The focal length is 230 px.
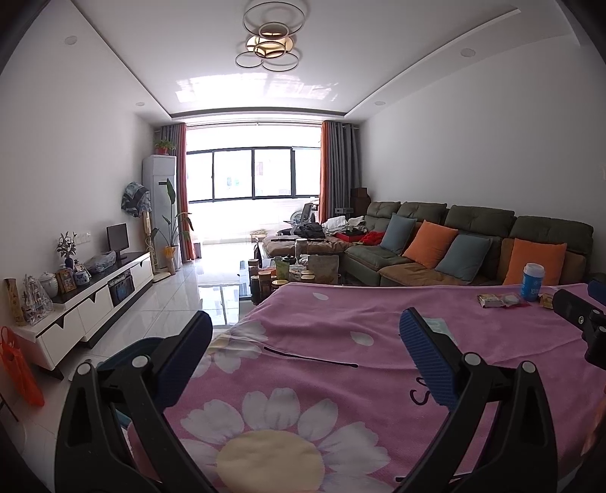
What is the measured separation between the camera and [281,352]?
260 mm

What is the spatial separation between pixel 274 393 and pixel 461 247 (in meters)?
1.688

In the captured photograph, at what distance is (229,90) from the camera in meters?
2.328

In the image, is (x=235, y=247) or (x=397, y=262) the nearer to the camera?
(x=397, y=262)

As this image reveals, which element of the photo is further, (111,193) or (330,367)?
(111,193)

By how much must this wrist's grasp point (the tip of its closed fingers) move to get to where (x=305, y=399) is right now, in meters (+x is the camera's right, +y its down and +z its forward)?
(-0.001, 0.112, 0.055)

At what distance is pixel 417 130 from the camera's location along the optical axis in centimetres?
228.2

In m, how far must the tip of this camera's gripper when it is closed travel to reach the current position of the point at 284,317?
0.234

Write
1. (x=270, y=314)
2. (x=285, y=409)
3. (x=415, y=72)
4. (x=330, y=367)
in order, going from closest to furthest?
(x=285, y=409)
(x=330, y=367)
(x=270, y=314)
(x=415, y=72)

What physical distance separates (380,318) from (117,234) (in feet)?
8.887

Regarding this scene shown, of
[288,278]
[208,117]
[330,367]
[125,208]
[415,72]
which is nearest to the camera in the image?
[330,367]

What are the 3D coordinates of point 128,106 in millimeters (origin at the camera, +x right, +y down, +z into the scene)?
(-2265, -1756, 1914)

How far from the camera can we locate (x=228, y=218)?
473.0cm

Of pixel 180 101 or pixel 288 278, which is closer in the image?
pixel 288 278

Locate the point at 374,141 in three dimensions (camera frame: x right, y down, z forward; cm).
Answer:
(105.5, -159.1, 327.4)

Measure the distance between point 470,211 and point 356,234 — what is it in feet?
4.843

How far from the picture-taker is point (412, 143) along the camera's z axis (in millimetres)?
2426

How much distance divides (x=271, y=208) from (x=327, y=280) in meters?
4.007

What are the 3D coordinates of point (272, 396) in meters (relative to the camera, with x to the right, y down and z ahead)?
(-0.032, 0.147, 0.188)

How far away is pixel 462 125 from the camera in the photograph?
5.306ft

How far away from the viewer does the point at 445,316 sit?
32.7 centimetres

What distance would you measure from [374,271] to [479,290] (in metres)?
1.496

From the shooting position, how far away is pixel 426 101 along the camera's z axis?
2022 millimetres

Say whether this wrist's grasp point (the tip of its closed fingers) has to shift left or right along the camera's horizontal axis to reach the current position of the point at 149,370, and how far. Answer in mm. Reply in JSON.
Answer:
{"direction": "left", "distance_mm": 52}

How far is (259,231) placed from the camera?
4.750 meters

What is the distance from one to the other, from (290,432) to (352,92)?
3.277m

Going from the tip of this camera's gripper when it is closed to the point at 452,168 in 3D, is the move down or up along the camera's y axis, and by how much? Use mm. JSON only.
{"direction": "up", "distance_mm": 770}
